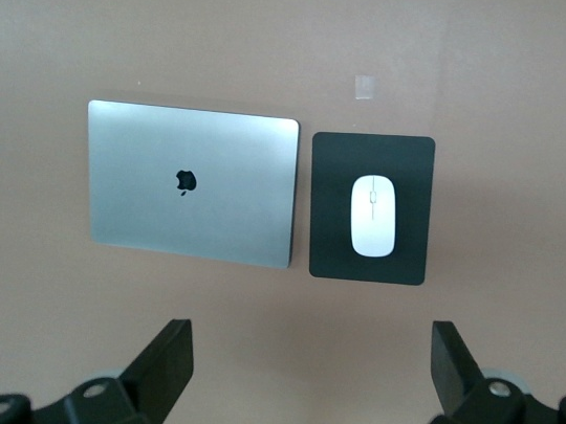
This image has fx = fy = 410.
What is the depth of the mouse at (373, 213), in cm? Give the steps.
Physical span ~ 11.3 cm
Edges: (373, 175), (373, 257)
Span in the image = 257 - 175 = 82 px
Depth = focal length * physical span / span in the image = 410 * 11.3 / 82 = 56.5 cm
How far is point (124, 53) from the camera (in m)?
0.558
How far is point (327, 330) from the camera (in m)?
0.598
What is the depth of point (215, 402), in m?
0.643
